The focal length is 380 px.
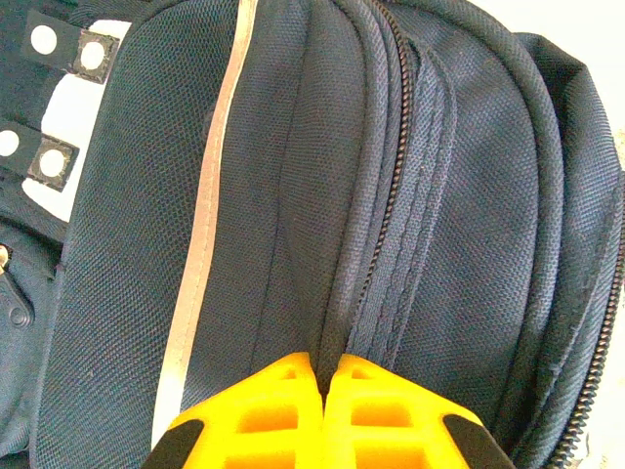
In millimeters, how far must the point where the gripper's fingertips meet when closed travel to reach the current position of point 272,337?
22

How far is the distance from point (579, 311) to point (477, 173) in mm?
41

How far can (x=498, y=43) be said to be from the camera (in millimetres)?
103

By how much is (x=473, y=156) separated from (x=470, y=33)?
3.9 centimetres

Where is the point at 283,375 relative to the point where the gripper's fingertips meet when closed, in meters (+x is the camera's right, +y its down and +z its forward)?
(-0.009, -0.005, -0.014)

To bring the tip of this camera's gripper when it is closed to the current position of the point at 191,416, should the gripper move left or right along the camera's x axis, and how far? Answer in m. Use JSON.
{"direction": "left", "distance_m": 0.023}

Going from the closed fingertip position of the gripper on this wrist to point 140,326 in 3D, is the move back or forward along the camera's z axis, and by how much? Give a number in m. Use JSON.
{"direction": "forward", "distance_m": 0.034}

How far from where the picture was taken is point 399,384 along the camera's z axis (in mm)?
74

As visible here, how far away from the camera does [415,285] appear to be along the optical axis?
0.313 feet

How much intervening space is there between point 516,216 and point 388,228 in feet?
0.11

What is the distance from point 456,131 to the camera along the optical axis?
98 millimetres

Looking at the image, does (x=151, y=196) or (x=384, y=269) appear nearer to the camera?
(x=384, y=269)

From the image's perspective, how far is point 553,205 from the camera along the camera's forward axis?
0.09 m

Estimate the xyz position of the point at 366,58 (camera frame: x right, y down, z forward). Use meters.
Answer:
(0.012, -0.042, 0.090)

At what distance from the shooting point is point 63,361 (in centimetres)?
13.4

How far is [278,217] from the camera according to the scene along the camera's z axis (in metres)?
0.11

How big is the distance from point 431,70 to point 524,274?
0.06 m

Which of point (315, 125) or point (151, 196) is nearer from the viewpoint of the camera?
point (315, 125)

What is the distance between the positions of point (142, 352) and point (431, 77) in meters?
0.12

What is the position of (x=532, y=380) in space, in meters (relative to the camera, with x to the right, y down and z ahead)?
(0.053, 0.036, 0.093)

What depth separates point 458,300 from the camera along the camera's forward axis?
0.10 m

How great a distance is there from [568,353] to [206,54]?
0.449 ft

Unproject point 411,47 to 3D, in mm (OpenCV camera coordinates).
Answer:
(23, -46, 92)

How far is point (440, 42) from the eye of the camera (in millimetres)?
107
